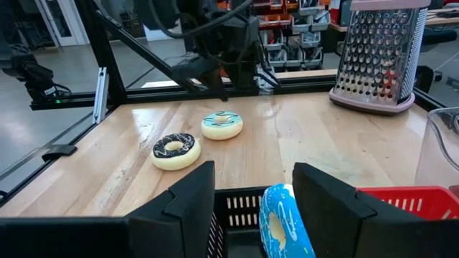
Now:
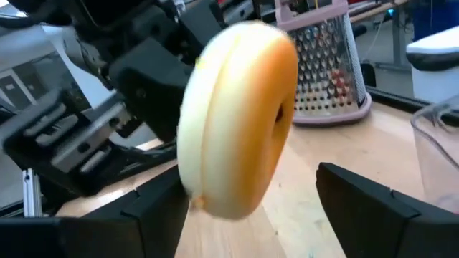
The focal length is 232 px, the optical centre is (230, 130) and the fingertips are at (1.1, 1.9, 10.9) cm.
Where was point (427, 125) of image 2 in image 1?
[440, 124]
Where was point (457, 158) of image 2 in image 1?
[456, 159]
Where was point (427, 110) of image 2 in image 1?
[443, 111]
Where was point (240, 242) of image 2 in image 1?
[254, 167]
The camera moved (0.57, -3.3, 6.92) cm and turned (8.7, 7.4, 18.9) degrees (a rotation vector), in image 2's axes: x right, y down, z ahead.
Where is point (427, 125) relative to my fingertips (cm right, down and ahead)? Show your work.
Same point in image 1: (440, 124)
Lens distortion: small
Without the rotation = (440, 124) rotated by (-8.7, -7.4, -18.9) degrees = (383, 102)
Parallax in x = 383 - 427 = -44 px
Pixels from centre = 383 - 230 = 153 px
Depth = (focal length · move right - pixels from centre · move ahead) / parallax = (232 · 0.57 - 153 · 6.92) / (-44) = (132.24 - 1058.76) / (-44) = -926.52 / (-44) = 21.1 cm
Right of the camera ≈ 18.2 cm
Down from the camera ≈ -0.4 cm
Offset = (right, down, depth) - fingertips = (18.2, -0.4, 21.1) - (1.1, 1.9, 10.9) = (17.1, -2.3, 10.2) cm
If I closed now, would that point be between the fingertips? no
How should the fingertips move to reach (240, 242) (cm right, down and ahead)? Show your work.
Same point in image 1: (254, 167)
Lens distortion: small
Without the rotation = (254, 167) rotated by (-8.7, -7.4, -18.9) degrees = (242, 198)
Parallax in y = 198 - 242 = -44 px
Pixels from centre = 198 - 130 = 68 px
Depth = (focal length · move down - pixels from centre · move ahead) / parallax = (232 · (-3.3) - 68 · 6.92) / (-44) = (-765.6 - 470.56) / (-44) = -1236.16 / (-44) = 28.1 cm
Right of the camera = (x - centre x) · depth / focal length = (240 - 230) · 28.1 / 232 = 1.2 cm
Down from the camera = (y - centre y) · depth / focal length = (242 - 130) · 28.1 / 232 = 13.6 cm
Offset = (right, down, depth) - fingertips = (1.2, 13.6, 28.1) - (1.1, 1.9, 10.9) = (0.1, 11.7, 17.2) cm
If I closed now, would that point be between the fingertips? no
